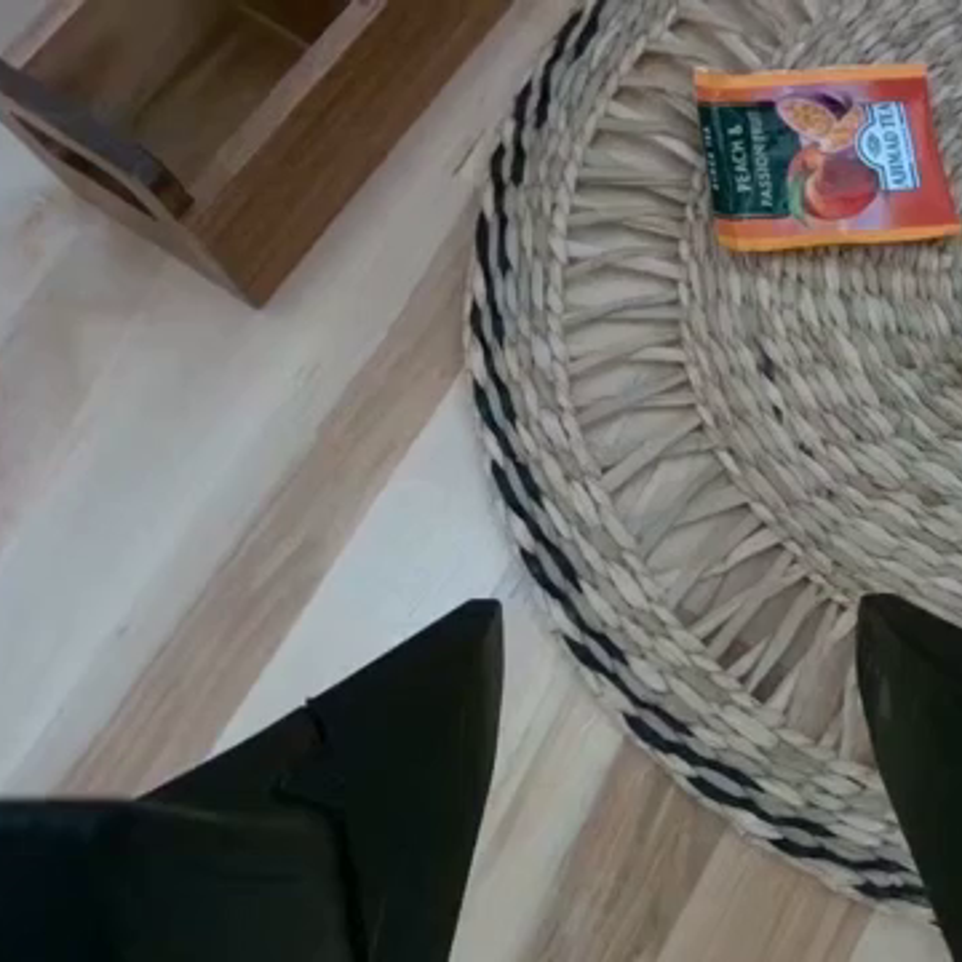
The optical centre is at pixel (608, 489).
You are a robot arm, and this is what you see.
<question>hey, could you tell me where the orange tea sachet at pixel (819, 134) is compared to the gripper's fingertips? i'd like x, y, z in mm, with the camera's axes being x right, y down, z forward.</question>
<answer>(56, -129, 158)</answer>
